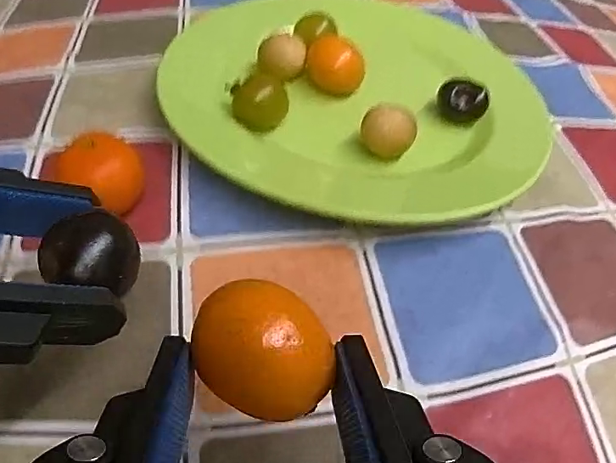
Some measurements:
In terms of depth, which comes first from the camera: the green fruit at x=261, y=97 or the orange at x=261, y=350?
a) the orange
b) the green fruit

a

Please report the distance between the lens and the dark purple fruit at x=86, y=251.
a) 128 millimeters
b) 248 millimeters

a

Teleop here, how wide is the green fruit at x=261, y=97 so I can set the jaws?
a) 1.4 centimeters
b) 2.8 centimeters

b

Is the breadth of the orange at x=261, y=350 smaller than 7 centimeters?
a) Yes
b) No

a

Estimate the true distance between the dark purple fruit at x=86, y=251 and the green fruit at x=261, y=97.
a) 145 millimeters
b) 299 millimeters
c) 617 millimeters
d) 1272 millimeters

a

